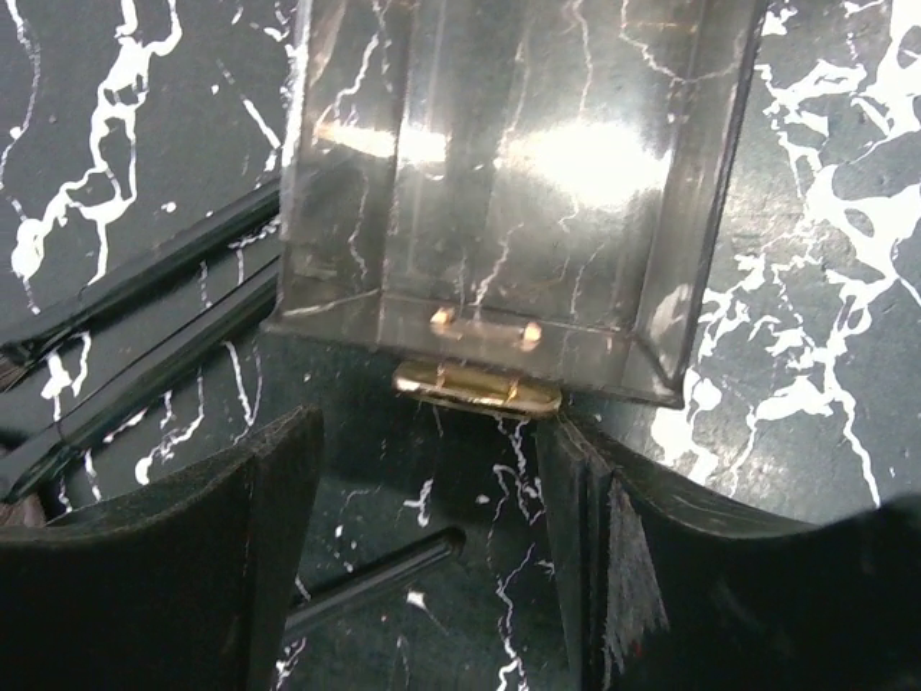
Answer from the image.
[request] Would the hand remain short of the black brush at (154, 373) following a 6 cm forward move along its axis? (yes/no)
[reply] no
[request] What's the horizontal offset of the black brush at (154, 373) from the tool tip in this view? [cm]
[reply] 9.0 cm left, more or less.
